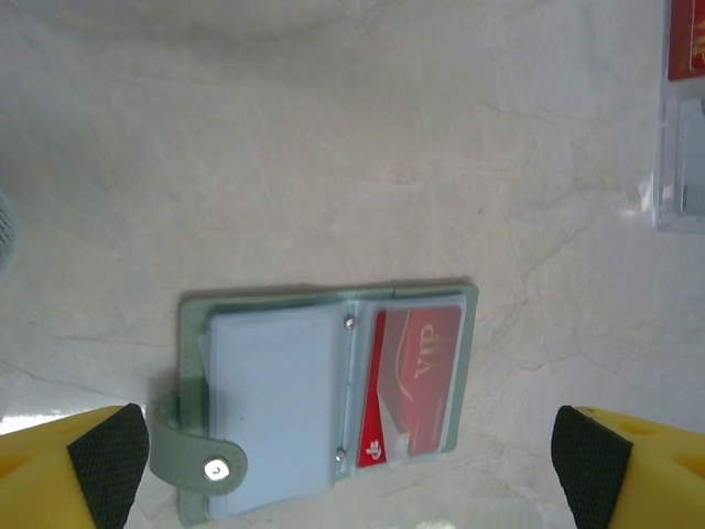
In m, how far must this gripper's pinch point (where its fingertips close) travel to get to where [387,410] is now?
0.138

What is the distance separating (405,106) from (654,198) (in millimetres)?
239

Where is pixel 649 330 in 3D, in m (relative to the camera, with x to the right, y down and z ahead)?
(0.256, 0.054, 0.361)

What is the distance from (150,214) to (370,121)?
0.103m

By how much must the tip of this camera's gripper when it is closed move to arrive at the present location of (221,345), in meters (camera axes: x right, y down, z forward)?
(-0.051, -0.003, 0.083)

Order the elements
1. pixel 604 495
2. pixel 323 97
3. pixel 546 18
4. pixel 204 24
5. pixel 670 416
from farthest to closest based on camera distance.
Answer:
pixel 670 416 > pixel 546 18 > pixel 323 97 > pixel 204 24 > pixel 604 495

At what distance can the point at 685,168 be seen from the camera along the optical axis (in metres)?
0.318

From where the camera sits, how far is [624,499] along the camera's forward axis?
0.233ft

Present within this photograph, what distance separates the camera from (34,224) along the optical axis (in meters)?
0.144

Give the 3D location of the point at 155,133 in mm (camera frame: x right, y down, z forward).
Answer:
(-69, -48, 156)

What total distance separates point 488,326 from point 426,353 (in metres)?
0.057

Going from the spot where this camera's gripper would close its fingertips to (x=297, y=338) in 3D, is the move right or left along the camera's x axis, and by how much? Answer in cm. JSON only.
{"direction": "left", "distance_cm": 2.2}

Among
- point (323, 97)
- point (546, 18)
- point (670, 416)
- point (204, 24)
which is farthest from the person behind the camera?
point (670, 416)

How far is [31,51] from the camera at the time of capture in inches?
5.31

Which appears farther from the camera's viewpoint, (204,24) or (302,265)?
(302,265)

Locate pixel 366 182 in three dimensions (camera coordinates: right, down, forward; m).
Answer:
(0.009, -0.039, 0.202)

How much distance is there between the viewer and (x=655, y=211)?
1.073 feet

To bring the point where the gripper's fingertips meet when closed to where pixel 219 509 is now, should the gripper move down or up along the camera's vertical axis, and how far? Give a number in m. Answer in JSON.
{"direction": "down", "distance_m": 0.074}

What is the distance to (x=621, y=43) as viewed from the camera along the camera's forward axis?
0.269 metres

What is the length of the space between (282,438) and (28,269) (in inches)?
4.84

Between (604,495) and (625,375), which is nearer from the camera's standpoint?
(604,495)

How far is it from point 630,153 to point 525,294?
129 millimetres

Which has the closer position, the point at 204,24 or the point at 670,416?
the point at 204,24

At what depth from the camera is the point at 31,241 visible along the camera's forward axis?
0.476 ft

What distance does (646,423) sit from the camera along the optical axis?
0.260ft

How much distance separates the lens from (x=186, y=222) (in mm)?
168

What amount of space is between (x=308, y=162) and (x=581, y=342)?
0.249 m
